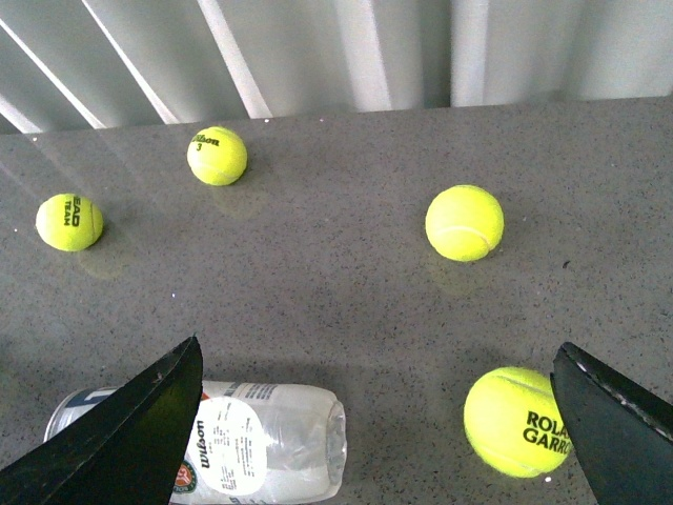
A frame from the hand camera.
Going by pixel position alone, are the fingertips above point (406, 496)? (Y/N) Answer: Y.
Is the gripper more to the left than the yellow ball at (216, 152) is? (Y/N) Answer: N.
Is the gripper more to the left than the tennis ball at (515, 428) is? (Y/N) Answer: Y.
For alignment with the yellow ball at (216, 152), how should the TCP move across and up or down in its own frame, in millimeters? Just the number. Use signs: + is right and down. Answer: -146, 64
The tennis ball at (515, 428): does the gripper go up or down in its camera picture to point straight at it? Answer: down
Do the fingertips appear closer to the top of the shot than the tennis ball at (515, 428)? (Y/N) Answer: Y.
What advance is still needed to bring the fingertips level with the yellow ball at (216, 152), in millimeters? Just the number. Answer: 393
